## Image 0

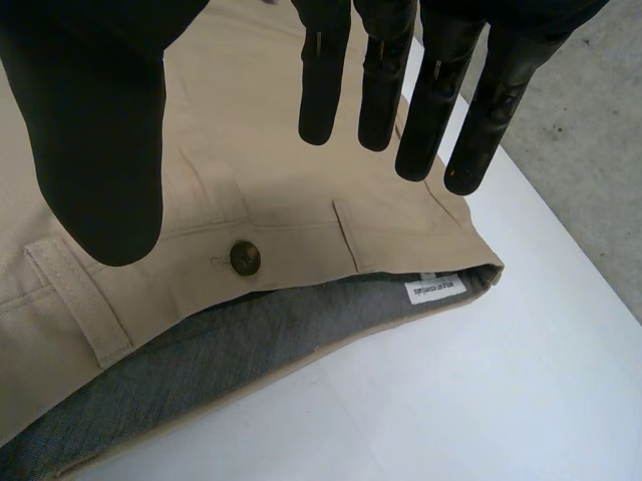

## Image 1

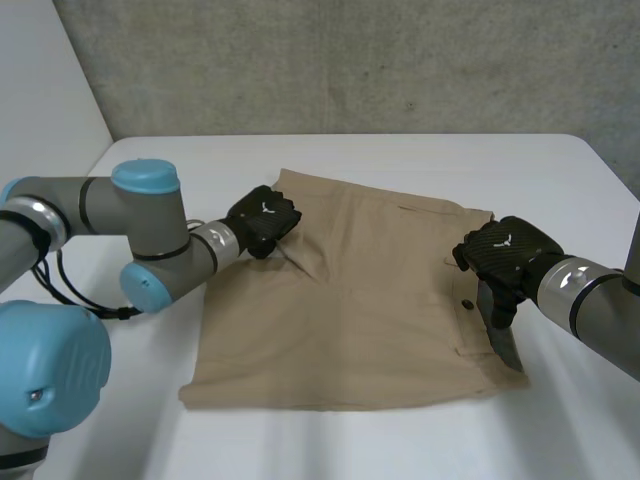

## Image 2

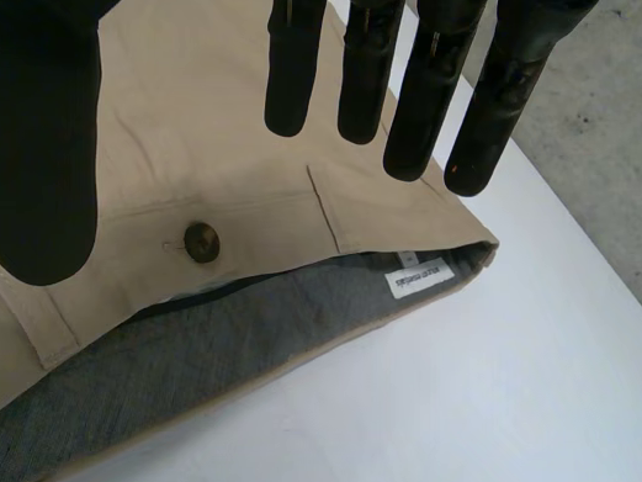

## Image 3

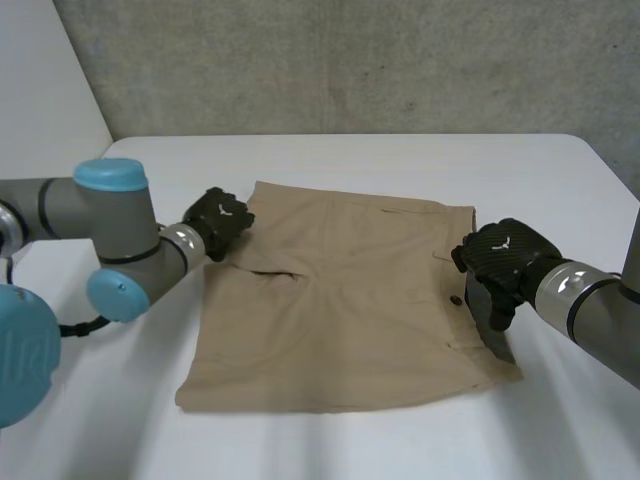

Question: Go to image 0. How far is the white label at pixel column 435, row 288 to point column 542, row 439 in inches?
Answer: 5.5 inches

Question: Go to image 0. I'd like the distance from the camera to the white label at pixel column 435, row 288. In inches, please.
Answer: 12.0 inches

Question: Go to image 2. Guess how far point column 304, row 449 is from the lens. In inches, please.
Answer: 8.2 inches

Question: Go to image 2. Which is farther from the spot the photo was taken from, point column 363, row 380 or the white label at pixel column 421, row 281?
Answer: the white label at pixel column 421, row 281

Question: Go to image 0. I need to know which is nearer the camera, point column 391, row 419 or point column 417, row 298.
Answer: point column 391, row 419

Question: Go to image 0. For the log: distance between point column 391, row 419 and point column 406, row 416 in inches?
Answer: 0.5 inches

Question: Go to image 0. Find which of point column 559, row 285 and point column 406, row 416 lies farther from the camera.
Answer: point column 559, row 285

